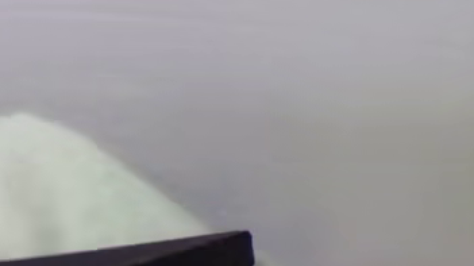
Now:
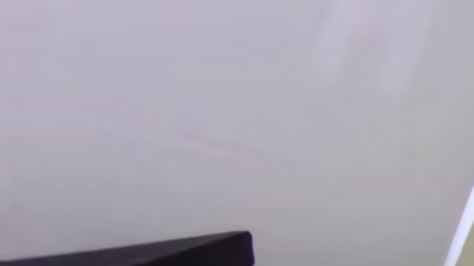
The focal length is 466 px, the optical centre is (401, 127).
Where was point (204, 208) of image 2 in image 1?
[279, 81]
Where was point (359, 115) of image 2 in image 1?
out of view
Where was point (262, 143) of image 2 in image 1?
[331, 7]
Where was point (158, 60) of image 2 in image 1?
out of view
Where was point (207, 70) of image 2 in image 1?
out of view
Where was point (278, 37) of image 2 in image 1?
out of view
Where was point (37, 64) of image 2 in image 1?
out of view
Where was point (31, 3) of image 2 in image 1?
out of view
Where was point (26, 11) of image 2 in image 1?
out of view
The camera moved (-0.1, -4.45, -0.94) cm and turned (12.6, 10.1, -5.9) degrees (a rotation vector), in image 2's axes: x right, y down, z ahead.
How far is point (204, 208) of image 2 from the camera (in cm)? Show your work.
Same point in image 1: (279, 81)
Lens distortion: too large to triangulate
Depth ≈ 41.0 cm
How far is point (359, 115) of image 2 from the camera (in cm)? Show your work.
Same point in image 1: out of view, so can't triangulate
Depth ≈ 48.2 cm
